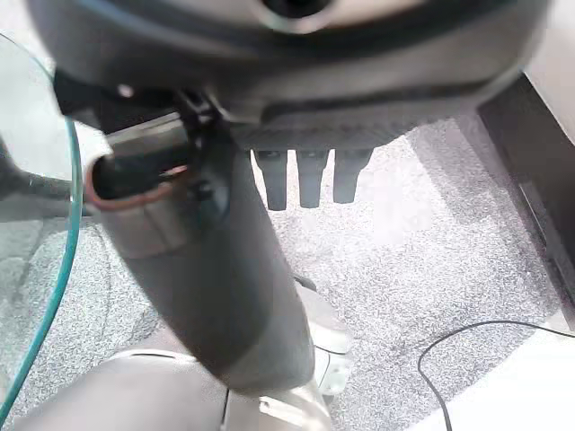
<question>Give the depth of the spot at (443, 150) relative to the camera. Reply in plain English.</question>
<answer>The camera is 24.9 in from the spot at (443, 150).</answer>
<question>Give the depth of the spot at (69, 349) relative to the camera. Reply in plain English.</question>
<answer>The camera is 21.7 in from the spot at (69, 349).</answer>
<question>Give the depth of the spot at (195, 167) relative to the camera. Reply in plain English.</question>
<answer>The camera is 2.1 in from the spot at (195, 167).</answer>
<question>Give the depth of the spot at (375, 224) relative to the camera. Reply in plain English.</question>
<answer>The camera is 23.8 in from the spot at (375, 224).</answer>
<question>Give the depth of the spot at (544, 263) relative to the camera. Reply in plain English.</question>
<answer>The camera is 24.1 in from the spot at (544, 263).</answer>
<question>Give the depth of the spot at (499, 228) relative to the camera. Reply in plain English.</question>
<answer>The camera is 24.3 in from the spot at (499, 228).</answer>
